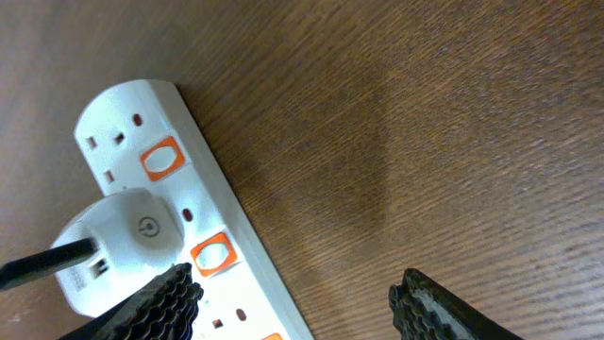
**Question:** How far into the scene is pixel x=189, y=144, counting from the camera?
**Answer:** 154 mm

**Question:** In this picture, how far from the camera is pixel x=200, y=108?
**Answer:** 169 mm

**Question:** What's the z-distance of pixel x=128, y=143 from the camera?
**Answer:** 159 mm

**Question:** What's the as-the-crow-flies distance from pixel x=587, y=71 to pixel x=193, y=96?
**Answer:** 169 mm

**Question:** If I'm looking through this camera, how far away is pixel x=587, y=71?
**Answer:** 99 mm

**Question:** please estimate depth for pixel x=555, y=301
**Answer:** 112 mm

